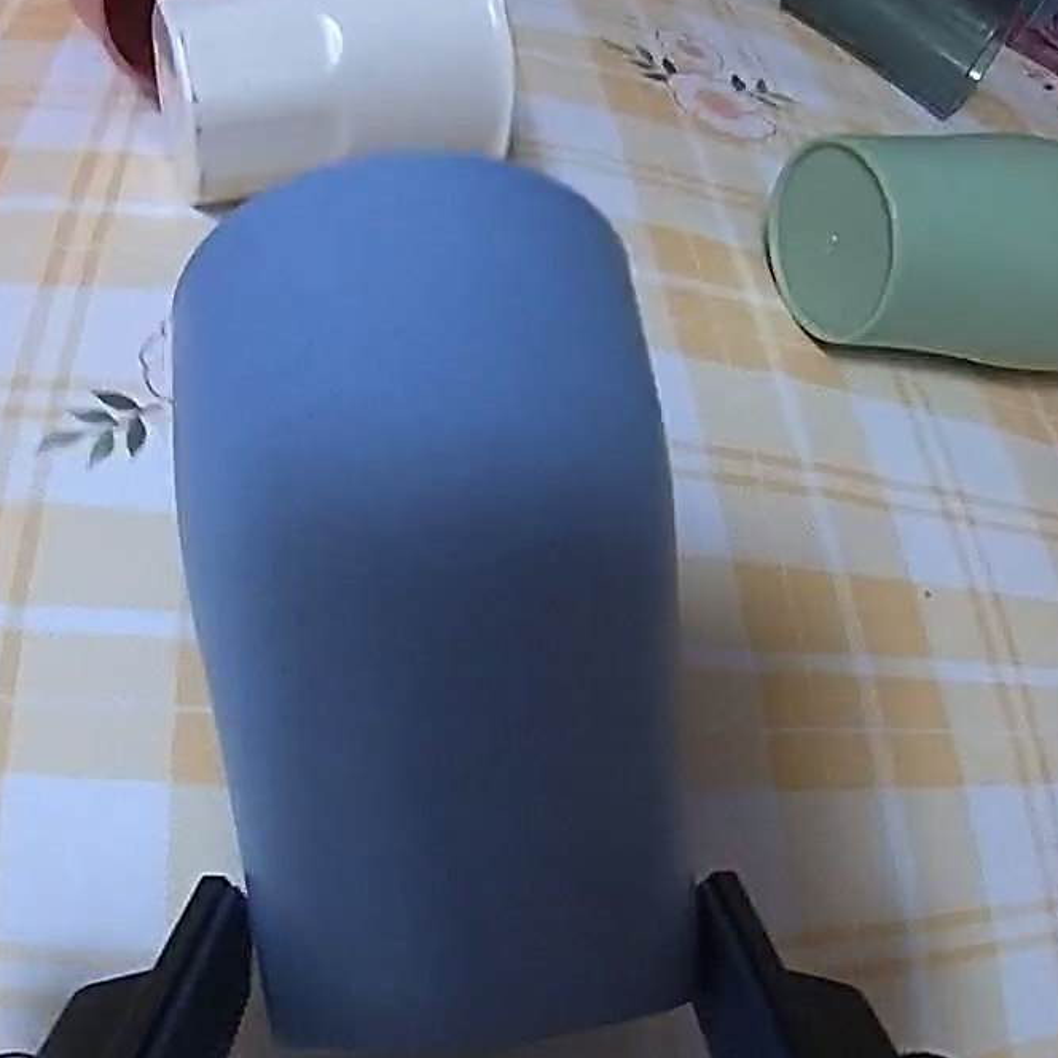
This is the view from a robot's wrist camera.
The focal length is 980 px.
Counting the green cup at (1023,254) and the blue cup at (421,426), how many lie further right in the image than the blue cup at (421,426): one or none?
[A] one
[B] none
[A] one
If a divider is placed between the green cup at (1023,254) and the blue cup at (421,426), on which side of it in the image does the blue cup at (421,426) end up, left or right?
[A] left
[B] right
[A] left
